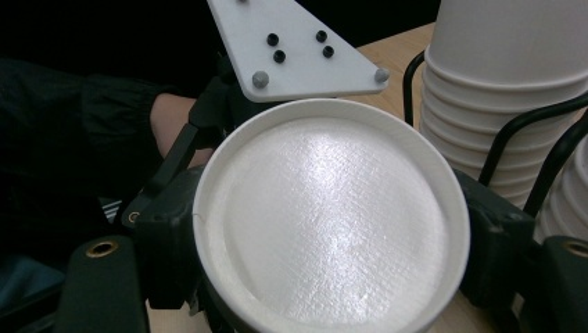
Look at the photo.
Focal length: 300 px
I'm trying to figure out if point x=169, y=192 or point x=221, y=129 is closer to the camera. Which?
Point x=169, y=192.
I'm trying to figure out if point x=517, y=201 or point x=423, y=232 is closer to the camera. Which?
Point x=423, y=232.
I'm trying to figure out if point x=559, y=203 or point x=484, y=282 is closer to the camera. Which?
Point x=484, y=282.
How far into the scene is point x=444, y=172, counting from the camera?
3.1 in.
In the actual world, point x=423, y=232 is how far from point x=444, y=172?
0.7 in.
